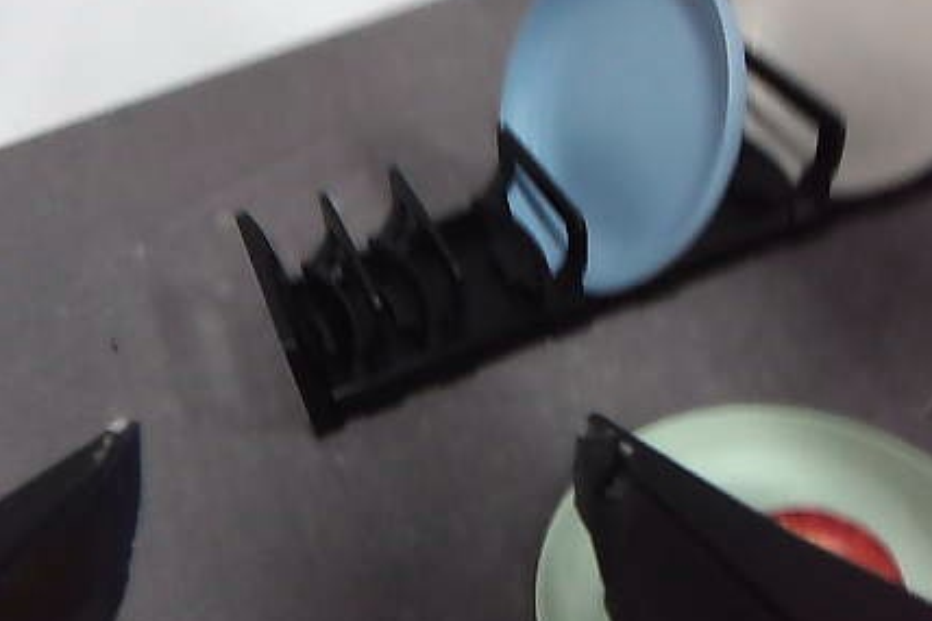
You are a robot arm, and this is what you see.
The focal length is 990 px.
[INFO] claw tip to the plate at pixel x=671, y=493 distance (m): 0.043
